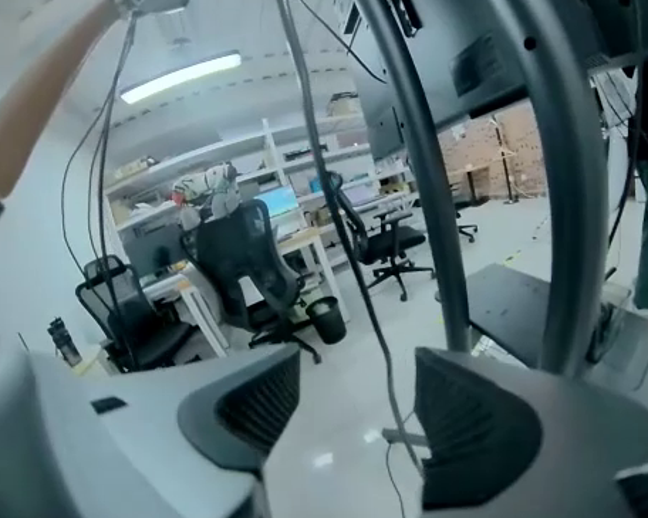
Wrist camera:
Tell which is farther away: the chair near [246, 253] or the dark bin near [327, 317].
dark bin
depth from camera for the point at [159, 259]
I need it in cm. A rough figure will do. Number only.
211
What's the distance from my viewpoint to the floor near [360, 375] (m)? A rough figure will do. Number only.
1.12
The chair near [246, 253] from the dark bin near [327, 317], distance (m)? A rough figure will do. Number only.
0.66
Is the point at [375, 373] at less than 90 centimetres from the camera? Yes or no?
no
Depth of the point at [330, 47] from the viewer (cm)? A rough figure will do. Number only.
210
